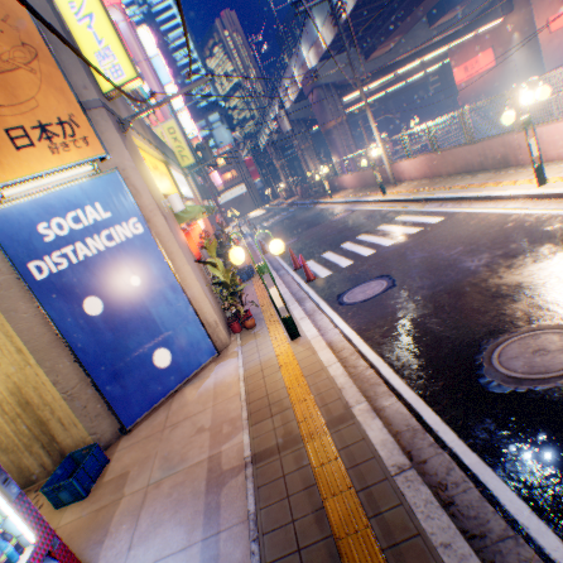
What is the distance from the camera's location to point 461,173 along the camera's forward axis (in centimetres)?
1661

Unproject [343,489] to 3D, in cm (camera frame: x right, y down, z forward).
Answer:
(62, 207, 381)

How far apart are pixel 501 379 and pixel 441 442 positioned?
1182 mm

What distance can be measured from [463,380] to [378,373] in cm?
130

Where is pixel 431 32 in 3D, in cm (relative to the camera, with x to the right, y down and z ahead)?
(1148, -1901, 3448)

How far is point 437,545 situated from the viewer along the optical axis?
2.90 meters

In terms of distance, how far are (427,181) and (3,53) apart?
53.7ft

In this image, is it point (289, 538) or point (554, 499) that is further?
point (289, 538)

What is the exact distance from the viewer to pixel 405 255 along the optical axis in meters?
10.9

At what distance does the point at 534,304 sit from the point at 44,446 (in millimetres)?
8370

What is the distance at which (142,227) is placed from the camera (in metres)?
8.30

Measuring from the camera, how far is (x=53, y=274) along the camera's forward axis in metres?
6.86

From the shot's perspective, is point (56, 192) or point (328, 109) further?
point (328, 109)

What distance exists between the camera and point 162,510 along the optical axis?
15.3 feet

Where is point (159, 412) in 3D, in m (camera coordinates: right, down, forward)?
(-2.41, 2.60, 7.62)

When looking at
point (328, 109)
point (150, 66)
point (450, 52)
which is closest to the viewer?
point (328, 109)

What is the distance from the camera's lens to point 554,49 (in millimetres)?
35601

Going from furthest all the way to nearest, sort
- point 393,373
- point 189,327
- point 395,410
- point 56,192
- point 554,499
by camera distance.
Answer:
point 189,327 → point 56,192 → point 393,373 → point 395,410 → point 554,499

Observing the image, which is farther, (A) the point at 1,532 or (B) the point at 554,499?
(A) the point at 1,532

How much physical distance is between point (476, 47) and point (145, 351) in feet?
150

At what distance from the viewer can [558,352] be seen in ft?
15.7

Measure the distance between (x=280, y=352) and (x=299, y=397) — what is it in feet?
6.35

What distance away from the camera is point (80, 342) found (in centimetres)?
692
